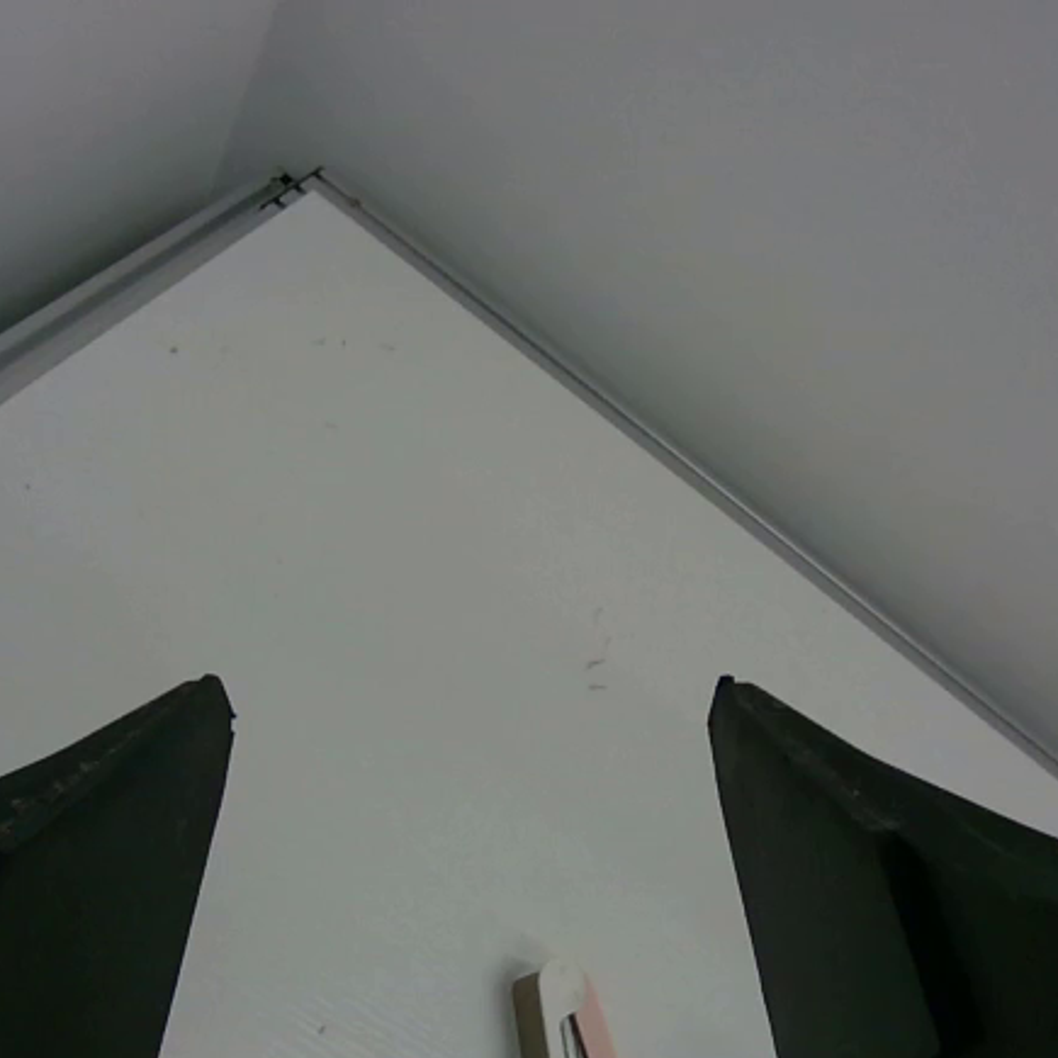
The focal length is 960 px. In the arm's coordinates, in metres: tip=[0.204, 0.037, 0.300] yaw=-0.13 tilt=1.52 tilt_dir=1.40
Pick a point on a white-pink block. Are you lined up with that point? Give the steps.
White-pink block: pixel (565, 1037)
Spot straight below the gripper: (88, 1049)
Offset right in the image ≈ 0.201 m
Offset up in the image ≈ 0.018 m
Image right, in the arm's axes = (cos(yaw), sin(yaw)) = (cos(-0.13), sin(-0.13)) = (0.992, -0.130)
Image up, in the arm's axes = (-sin(yaw), cos(yaw)) = (0.130, 0.992)
Move = offset right × image right + offset up × image up = 0.201 × (0.992, -0.130) + 0.018 × (0.130, 0.992) = (0.202, -0.008) m
New position = tip + move = (0.204, 0.037) + (0.202, -0.008) = (0.406, 0.029) m
Length of the move = √(0.202² + (-0.008)²) = 0.202 m
Lined up (within 0.02 m)? 0.202 ≥ 0.02, so no
